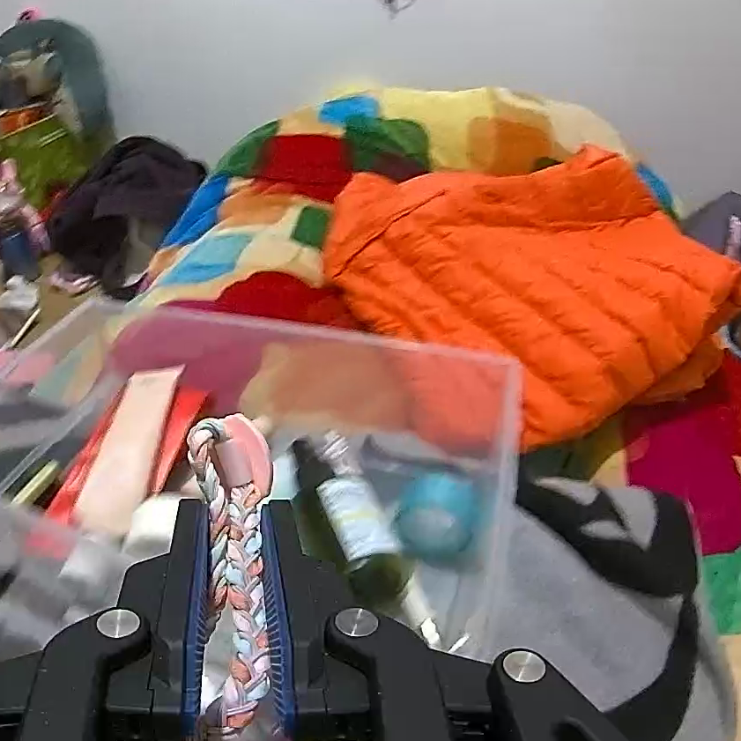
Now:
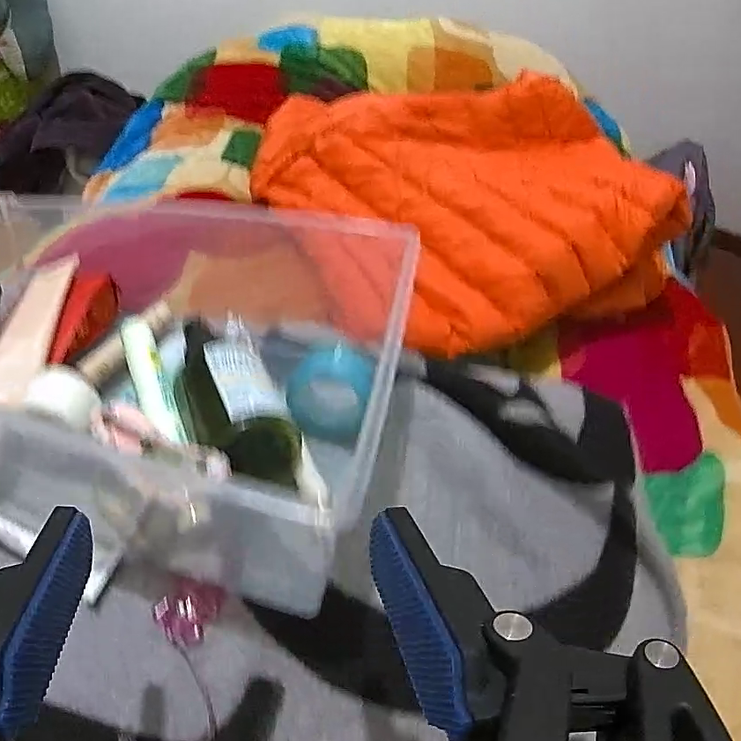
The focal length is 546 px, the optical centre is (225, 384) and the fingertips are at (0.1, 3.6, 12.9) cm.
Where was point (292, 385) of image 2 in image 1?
[399, 512]
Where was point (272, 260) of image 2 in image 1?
[361, 367]
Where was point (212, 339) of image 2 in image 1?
[322, 469]
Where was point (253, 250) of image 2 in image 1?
[342, 358]
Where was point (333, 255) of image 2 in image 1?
[426, 370]
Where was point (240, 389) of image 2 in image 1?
[362, 533]
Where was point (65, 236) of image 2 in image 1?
[150, 330]
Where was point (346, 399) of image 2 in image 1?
[448, 524]
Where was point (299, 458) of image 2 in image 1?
[406, 588]
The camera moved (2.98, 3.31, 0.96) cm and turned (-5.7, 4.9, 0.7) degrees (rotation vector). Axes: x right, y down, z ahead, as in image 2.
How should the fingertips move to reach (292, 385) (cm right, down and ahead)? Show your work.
Match in image 1: (399, 512)
Lens distortion: too large to triangulate
Depth by eye ≈ 23.1 cm
Right of the camera = (x - centre x) × depth / focal length = (292 - 225) × 23.1 / 546 = 2.8 cm
Down from the camera = (y - centre y) × depth / focal length = (385 - 384) × 23.1 / 546 = 0.0 cm
From the fingertips = (right, down, depth) - fingertips = (2.8, 0.0, 23.1) - (0.1, 3.6, 12.9) = (2.7, -3.6, 10.2) cm
Would the fingertips close on that exact spot? no
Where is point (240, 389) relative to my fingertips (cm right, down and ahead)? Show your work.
Match in image 1: (362, 533)
Lens distortion: too large to triangulate
Depth by eye ≈ 20.9 cm
Right of the camera = (x - centre x) × depth / focal length = (240 - 225) × 20.9 / 546 = 0.6 cm
Down from the camera = (y - centre y) × depth / focal length = (389 - 384) × 20.9 / 546 = 0.2 cm
From the fingertips = (right, down, depth) - fingertips = (0.6, 0.2, 20.9) - (0.1, 3.6, 12.9) = (0.5, -3.4, 8.0) cm
Would the fingertips close on that exact spot? no
